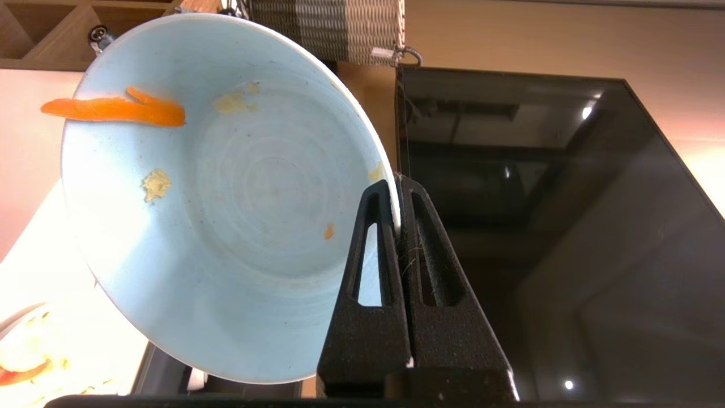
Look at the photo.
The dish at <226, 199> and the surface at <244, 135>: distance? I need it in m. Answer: 0.033 m.
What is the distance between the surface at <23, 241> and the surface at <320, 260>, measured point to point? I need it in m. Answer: 0.348 m.
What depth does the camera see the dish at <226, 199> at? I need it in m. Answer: 0.178 m.
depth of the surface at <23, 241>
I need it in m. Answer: 0.348 m.
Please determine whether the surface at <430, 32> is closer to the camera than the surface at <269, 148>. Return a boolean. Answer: False
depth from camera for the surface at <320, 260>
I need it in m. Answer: 0.174 m.
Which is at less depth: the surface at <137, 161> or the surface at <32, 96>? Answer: The surface at <137, 161>.
